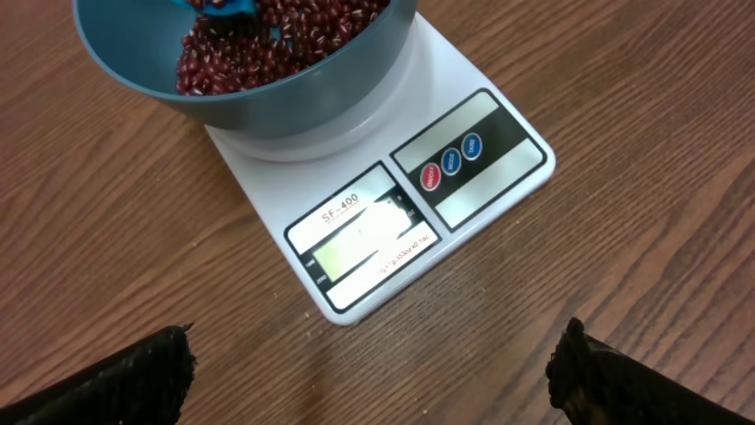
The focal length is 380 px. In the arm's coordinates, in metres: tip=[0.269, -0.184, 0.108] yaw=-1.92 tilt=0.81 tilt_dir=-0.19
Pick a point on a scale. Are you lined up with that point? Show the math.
Scale: pixel (375, 189)
Where the gripper would land, going straight down: (411, 350)
Error right in the image ≈ -0.016 m
Error up in the image ≈ 0.082 m
Image right, in the arm's axes = (cos(yaw), sin(yaw)) = (cos(-1.92), sin(-1.92)) = (-0.342, -0.940)
Image up, in the arm's axes = (-sin(yaw), cos(yaw)) = (0.940, -0.342)
Move = error right · image right + error up · image up = -0.016 · (-0.342, -0.940) + 0.082 · (0.940, -0.342) = (0.083, -0.013) m
New position = tip + move = (0.269, -0.184) + (0.083, -0.013) = (0.352, -0.197) m
Distance to move = √(0.083² + (-0.013)²) = 0.084 m
Lined up (within 0.02 m)? 0.084 ≥ 0.02, so no
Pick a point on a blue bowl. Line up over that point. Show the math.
Blue bowl: pixel (132, 30)
Where the gripper would land, going straight down: (411, 350)
Error right in the image ≈ -0.135 m
Error up in the image ≈ 0.154 m
Image right, in the arm's axes = (cos(yaw), sin(yaw)) = (cos(-1.92), sin(-1.92)) = (-0.342, -0.940)
Image up, in the arm's axes = (-sin(yaw), cos(yaw)) = (0.940, -0.342)
Move = error right · image right + error up · image up = -0.135 · (-0.342, -0.940) + 0.154 · (0.940, -0.342) = (0.191, 0.074) m
New position = tip + move = (0.269, -0.184) + (0.191, 0.074) = (0.460, -0.110) m
Distance to move = √(0.191² + 0.074²) = 0.205 m
Lined up before moving (within 0.02 m)? 0.205 ≥ 0.02, so no
